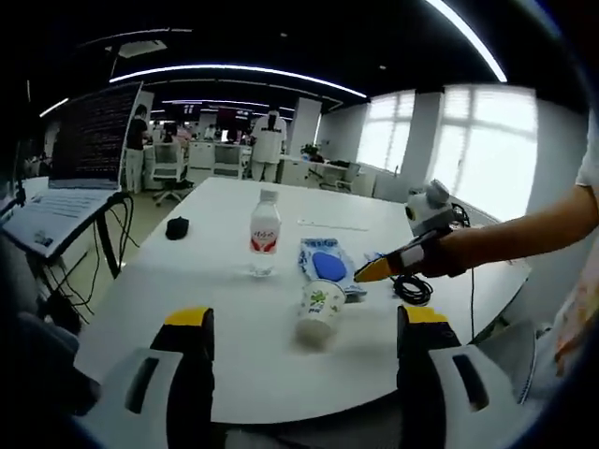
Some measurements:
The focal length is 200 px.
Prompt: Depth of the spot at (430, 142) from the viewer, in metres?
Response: 2.621 metres

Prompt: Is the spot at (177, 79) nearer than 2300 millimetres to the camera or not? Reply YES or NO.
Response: NO

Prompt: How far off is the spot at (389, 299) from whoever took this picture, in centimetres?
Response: 38.3 centimetres

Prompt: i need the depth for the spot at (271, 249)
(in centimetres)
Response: 36.1 centimetres

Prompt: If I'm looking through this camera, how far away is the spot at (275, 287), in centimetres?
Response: 36.6 centimetres

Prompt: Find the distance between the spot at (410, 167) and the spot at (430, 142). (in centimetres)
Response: 65.3 centimetres

